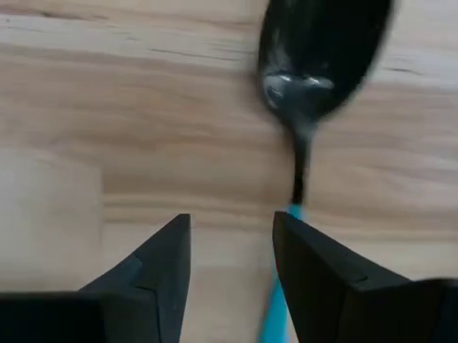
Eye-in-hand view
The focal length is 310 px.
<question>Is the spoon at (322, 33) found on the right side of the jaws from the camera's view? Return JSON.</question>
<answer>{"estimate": true}</answer>
